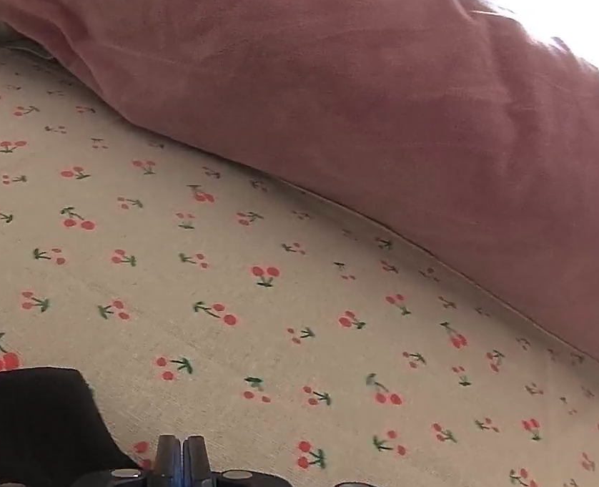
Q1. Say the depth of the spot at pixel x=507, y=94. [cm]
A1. 25.5 centimetres.

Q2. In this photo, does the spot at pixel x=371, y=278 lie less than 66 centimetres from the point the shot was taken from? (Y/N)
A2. Y.

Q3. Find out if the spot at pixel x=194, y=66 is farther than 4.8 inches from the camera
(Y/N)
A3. Y.

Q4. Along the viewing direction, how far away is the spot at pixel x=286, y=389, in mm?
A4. 194 millimetres.

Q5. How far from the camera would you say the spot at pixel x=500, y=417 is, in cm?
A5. 23.2 centimetres.

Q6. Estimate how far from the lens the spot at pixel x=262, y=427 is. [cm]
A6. 17.4 centimetres.

